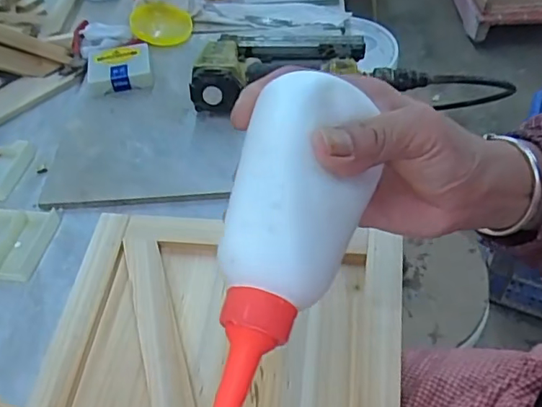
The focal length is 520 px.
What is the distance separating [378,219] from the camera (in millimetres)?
279

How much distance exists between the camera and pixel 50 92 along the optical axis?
2.040ft

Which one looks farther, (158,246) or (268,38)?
(268,38)

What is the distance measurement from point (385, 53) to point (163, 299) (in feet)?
3.319

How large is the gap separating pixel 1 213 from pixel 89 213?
82 mm

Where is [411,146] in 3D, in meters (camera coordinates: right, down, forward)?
(0.061, -0.025, 0.226)

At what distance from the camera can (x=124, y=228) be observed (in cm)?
43.9

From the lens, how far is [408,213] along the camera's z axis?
27.1 centimetres

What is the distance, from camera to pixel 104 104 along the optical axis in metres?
0.591

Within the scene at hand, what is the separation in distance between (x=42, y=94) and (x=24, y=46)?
0.067 m

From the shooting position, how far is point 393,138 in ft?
0.726

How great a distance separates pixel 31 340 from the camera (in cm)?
39.1

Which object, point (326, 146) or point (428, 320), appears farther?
point (428, 320)

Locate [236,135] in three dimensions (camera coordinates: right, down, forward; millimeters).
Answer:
(-36, -71, 539)

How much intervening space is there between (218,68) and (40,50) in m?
0.260

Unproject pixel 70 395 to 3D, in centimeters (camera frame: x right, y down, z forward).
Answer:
(-13.5, 12.8, 34.5)

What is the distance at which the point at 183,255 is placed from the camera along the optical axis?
431 mm

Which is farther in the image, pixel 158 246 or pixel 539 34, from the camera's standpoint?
pixel 539 34

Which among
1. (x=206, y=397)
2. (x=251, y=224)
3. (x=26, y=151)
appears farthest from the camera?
(x=26, y=151)

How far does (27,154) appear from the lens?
0.536 metres

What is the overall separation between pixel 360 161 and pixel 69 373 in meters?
0.263

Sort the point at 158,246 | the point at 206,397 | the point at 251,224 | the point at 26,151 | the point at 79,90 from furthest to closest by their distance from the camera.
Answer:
the point at 79,90 → the point at 26,151 → the point at 158,246 → the point at 206,397 → the point at 251,224

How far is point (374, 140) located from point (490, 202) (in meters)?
0.093
